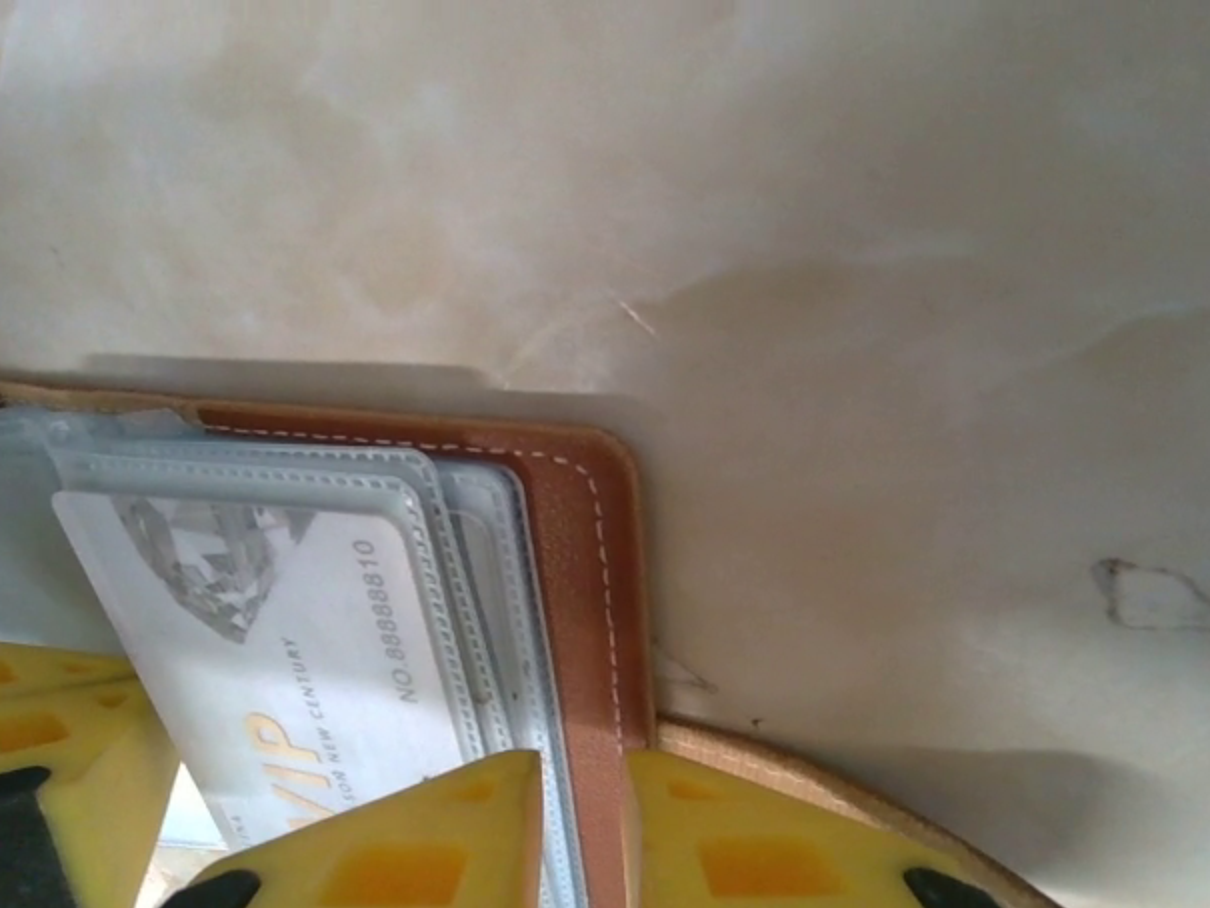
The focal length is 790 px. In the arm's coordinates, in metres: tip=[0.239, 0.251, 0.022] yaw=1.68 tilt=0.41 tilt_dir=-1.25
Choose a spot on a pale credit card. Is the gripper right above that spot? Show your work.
Pale credit card: pixel (273, 629)
Where the gripper would land: (605, 741)
Error right in the picture: about -0.043 m
Error up in the picture: about 0.010 m
Picture right, in the arm's axes = (cos(yaw), sin(yaw)) = (cos(1.68), sin(1.68)) = (-0.109, 0.994)
Picture up, in the arm's axes = (-sin(yaw), cos(yaw)) = (-0.994, -0.109)
Move = error right * picture right + error up * picture up = -0.043 * (-0.109, 0.994) + 0.010 * (-0.994, -0.109) = (-0.005, -0.044) m
Goal = tip + move = (0.239, 0.251) + (-0.005, -0.044) = (0.234, 0.207) m
Length of the move = sqrt((-0.005)^2 + (-0.044)^2) = 0.044 m
Lined up (within 0.02 m)? 0.044 >= 0.02, so no
